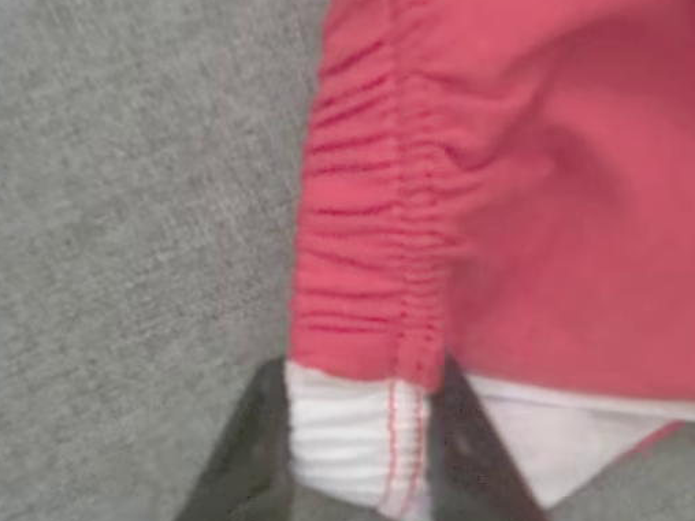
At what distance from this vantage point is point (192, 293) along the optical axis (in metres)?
0.099

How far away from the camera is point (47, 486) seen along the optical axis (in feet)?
0.306

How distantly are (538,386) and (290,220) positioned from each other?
1.82 inches

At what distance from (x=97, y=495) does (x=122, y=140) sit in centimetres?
5.2

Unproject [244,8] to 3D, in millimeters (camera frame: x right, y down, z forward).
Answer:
(-16, -38, 104)

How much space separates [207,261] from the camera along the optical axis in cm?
10.0

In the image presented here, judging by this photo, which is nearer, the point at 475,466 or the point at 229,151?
the point at 475,466

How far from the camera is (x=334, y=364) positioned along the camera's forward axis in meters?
0.089

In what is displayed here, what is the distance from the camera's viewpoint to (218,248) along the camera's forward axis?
0.331 feet

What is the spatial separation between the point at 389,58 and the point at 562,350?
0.167 feet

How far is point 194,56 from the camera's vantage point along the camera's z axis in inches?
4.02

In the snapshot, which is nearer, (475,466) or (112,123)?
(475,466)

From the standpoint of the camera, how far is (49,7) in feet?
0.323

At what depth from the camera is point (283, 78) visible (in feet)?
0.343

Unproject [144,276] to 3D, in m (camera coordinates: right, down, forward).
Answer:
(-0.030, 0.002, 0.098)

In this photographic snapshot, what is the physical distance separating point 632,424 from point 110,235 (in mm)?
89

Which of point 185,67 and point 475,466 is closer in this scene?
point 475,466

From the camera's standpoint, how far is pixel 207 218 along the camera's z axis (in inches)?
3.97

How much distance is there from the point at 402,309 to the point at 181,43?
52mm

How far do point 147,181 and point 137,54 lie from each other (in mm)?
19

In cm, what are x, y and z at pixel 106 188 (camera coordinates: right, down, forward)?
(-3.5, -1.0, 9.8)
